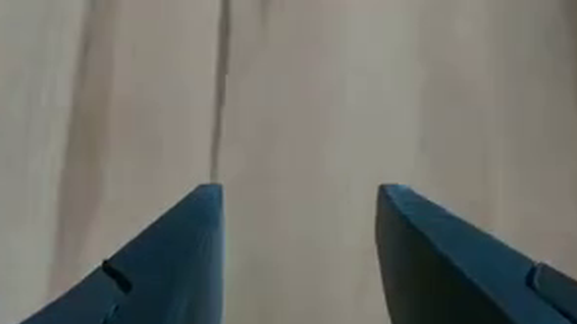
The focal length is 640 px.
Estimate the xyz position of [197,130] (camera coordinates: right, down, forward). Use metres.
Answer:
(-0.028, -0.010, 0.193)

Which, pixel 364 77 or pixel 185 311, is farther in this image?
pixel 364 77

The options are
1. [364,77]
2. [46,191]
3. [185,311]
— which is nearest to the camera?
[185,311]

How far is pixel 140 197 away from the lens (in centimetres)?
18.6

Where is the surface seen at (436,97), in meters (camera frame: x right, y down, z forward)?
(0.047, -0.021, 0.207)

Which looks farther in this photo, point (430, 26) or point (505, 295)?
point (430, 26)

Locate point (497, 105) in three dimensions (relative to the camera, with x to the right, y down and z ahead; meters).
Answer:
(0.067, -0.019, 0.209)

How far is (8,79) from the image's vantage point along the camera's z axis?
0.188m

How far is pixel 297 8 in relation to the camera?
207 mm

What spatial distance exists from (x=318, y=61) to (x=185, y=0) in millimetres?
47

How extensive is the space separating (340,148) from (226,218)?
0.135ft

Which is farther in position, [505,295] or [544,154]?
[544,154]

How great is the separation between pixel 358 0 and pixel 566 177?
87 mm

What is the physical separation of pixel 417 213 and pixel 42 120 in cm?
13.2

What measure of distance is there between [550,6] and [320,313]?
13.1cm

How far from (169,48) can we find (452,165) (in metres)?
0.095

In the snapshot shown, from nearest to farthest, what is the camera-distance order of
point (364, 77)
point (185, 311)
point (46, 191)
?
point (185, 311) < point (46, 191) < point (364, 77)

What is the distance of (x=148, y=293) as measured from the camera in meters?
0.068

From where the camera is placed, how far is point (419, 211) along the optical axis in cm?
9.6

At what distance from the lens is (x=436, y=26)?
8.39 inches

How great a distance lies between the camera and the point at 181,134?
192 millimetres

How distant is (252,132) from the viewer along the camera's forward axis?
7.69 inches

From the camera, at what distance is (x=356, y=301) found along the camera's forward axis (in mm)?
188
